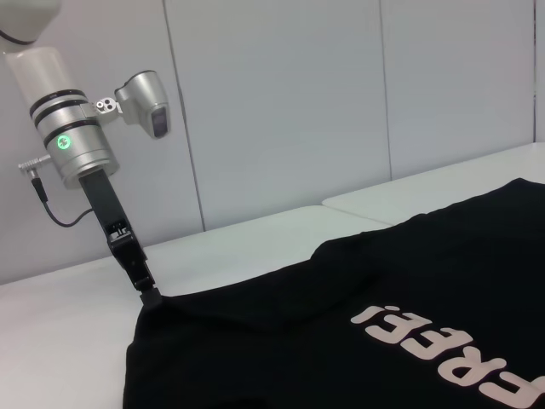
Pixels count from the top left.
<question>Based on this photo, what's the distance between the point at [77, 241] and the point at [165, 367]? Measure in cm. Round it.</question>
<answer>39 cm</answer>
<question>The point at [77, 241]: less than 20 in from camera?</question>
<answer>No</answer>
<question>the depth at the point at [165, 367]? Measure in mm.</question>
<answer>424 mm</answer>
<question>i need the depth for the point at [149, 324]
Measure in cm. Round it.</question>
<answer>50 cm</answer>
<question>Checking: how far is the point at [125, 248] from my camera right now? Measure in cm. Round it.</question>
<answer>50 cm</answer>
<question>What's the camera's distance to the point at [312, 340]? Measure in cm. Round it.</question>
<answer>44 cm</answer>
